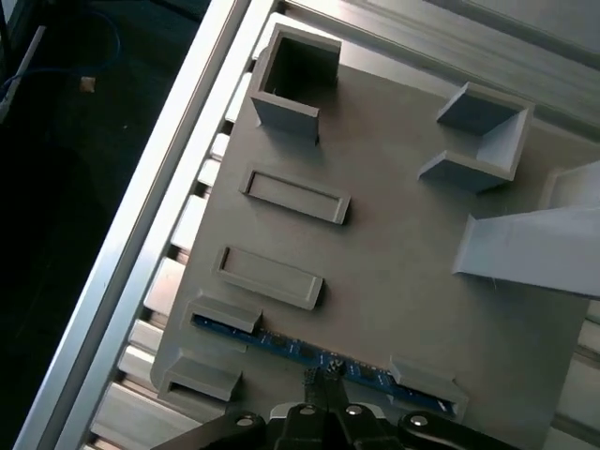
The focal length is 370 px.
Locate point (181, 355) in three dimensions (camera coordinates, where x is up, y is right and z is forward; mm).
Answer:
(-70, -65, 206)

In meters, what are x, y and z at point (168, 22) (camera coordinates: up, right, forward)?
(0.593, -0.372, 1.049)

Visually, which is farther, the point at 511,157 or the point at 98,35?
the point at 98,35

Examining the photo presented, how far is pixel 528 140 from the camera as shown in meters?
0.203

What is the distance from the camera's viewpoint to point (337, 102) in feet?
0.682

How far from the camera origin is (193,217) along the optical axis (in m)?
0.216

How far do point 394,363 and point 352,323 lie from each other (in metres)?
0.030

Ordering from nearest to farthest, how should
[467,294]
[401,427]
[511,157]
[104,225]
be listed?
[401,427] < [511,157] < [467,294] < [104,225]

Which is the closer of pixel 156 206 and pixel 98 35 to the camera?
pixel 156 206

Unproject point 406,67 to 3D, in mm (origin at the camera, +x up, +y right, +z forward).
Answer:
(94, 62, 213)

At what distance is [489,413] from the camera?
7.92 inches

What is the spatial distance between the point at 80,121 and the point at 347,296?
3.662 ft

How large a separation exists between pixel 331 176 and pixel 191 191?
0.082 m

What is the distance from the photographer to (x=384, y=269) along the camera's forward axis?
20.4 cm

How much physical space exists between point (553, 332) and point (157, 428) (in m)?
0.228

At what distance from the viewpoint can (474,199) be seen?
20.3cm

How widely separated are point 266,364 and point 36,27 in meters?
1.145

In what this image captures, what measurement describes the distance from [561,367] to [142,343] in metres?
0.235

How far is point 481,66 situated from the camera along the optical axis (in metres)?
0.213

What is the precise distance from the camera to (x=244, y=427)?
0.101 m

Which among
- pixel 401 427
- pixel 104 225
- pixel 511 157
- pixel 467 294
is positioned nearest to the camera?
pixel 401 427

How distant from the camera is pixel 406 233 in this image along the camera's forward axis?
20.4cm

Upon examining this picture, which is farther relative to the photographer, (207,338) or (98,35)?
(98,35)
